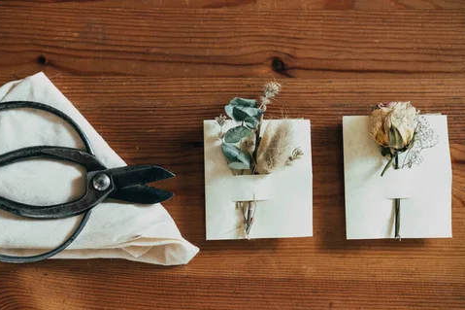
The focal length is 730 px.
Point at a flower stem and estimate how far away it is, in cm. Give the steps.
Location: (397, 205)
Endpoints: (396, 153), (399, 240)
Size in the image = sqrt((399 - 396)**2 + (240 - 153)**2) = 87 px
True size ~ 7.2 cm
Distance from the camera = focal length * true size / size in the image = 730 * 7.2 / 87 = 60.4 cm
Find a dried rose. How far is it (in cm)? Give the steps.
Location: (393, 136)
Endpoints: (393, 101), (396, 237)
Size in the image = sqrt((396 - 393)**2 + (237 - 101)**2) = 136 px
True size ~ 10.7 cm
Distance from the camera = focal length * true size / size in the image = 730 * 10.7 / 136 = 57.4 cm
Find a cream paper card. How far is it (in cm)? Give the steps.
Location: (396, 185)
Endpoints: (344, 153), (450, 221)
Size in the image = sqrt((450 - 344)**2 + (221 - 153)**2) = 126 px
True size ~ 10.4 cm
Distance from the camera = focal length * true size / size in the image = 730 * 10.4 / 126 = 60.3 cm
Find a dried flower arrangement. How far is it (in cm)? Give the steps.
Location: (254, 142)
Endpoints: (249, 237), (266, 84)
Size in the image = sqrt((266 - 249)**2 + (237 - 84)**2) = 154 px
True size ~ 12.3 cm
Distance from the camera = focal length * true size / size in the image = 730 * 12.3 / 154 = 58.3 cm
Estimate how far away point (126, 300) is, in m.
0.608
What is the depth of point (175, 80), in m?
0.609
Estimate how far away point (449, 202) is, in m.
0.604
